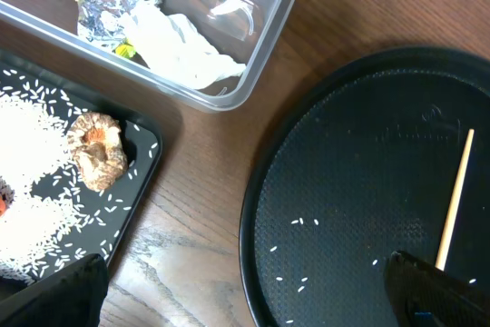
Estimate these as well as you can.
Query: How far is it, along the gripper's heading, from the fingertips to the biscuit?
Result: 14.8 centimeters
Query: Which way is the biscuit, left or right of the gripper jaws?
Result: left
